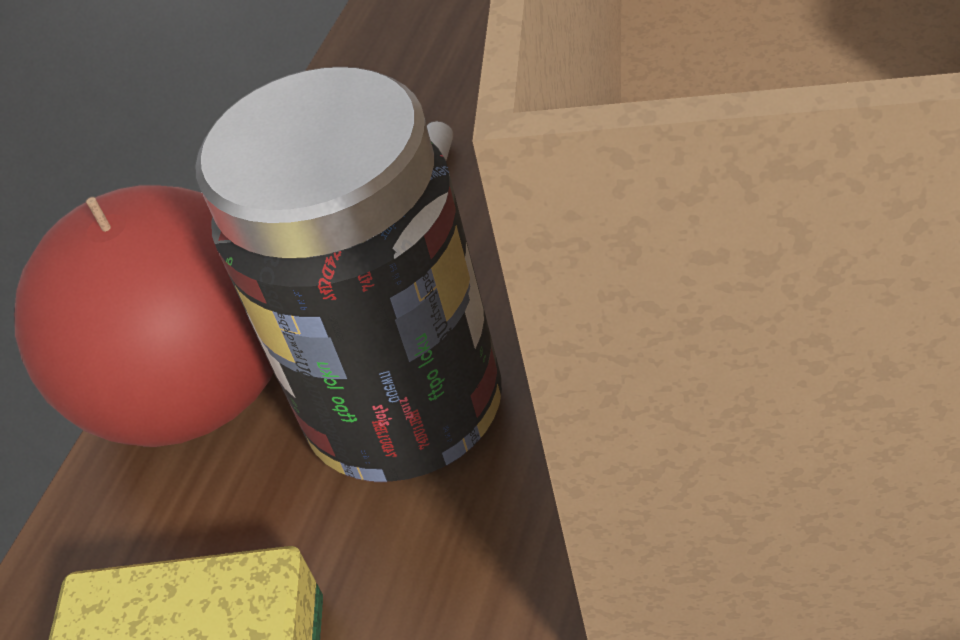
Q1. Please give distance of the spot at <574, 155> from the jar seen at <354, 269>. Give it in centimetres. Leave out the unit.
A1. 11.8

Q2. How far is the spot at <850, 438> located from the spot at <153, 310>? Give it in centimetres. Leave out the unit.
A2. 18.6

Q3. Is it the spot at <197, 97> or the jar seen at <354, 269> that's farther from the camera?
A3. spot at <197, 97>

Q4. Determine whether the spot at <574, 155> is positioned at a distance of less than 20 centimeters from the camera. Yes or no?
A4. Yes.

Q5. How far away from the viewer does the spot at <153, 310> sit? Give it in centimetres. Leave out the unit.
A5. 31.4

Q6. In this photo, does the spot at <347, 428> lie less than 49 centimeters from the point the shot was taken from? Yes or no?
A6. Yes.

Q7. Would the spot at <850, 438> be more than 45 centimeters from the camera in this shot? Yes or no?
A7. No.

